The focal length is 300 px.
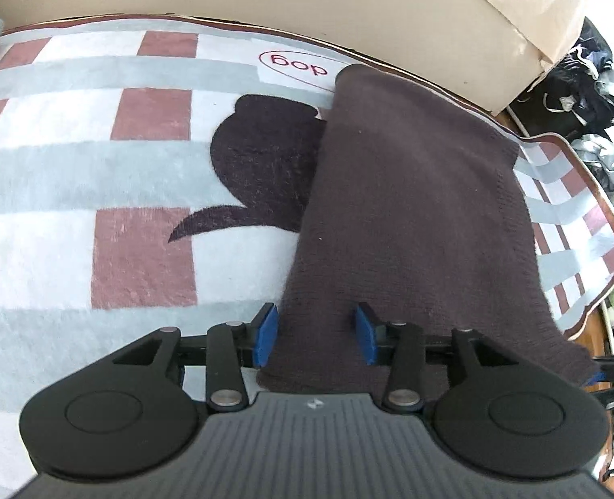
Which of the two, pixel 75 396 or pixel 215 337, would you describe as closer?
pixel 75 396

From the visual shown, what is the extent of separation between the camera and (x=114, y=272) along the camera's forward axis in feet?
0.432

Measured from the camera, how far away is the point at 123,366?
65 mm

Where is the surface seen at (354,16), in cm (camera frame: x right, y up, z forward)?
(7.6, 38.2, 37.9)

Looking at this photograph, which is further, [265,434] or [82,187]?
[82,187]

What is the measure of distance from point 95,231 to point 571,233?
0.929 meters

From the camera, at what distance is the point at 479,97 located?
0.568 meters

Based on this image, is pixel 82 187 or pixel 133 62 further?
pixel 133 62

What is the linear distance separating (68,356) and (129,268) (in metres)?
0.057

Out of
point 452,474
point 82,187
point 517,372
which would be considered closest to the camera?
point 452,474

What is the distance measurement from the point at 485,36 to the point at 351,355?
2.106 ft

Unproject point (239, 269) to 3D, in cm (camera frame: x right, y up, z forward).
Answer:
(-3.8, -1.1, 16.3)

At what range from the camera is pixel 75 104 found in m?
0.150

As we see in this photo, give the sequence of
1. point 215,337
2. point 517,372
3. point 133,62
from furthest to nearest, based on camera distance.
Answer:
point 133,62 → point 215,337 → point 517,372

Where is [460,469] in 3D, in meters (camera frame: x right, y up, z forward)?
(0.027, -0.039, 0.037)

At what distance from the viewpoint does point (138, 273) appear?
13.7 cm

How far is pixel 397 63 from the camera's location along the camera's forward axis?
48.1 centimetres

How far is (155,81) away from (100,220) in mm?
131

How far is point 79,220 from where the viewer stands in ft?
0.432

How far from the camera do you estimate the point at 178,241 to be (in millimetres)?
155

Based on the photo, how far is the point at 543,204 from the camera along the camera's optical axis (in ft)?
1.758

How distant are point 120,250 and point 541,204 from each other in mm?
743
